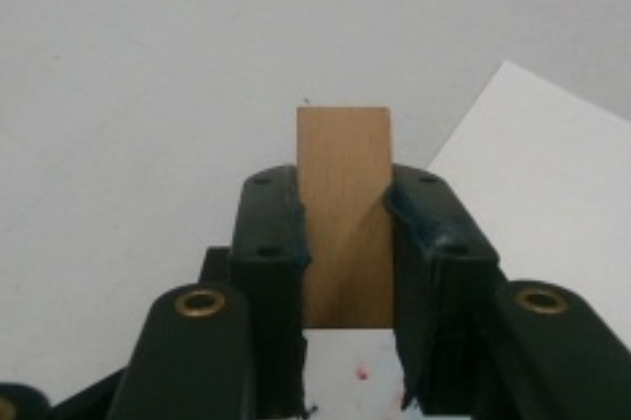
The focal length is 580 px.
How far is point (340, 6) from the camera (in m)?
0.229
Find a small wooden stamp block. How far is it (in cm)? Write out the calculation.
Pixel: (343, 218)
Endpoints: (344, 108), (344, 327)
Span in the image = 327 - 108 = 219 px
Actual span ~ 4.0 cm
Depth = focal length * actual span / span in the image = 580 * 4.0 / 219 = 10.6 cm
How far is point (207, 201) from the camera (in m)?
0.196
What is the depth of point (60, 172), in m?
0.204
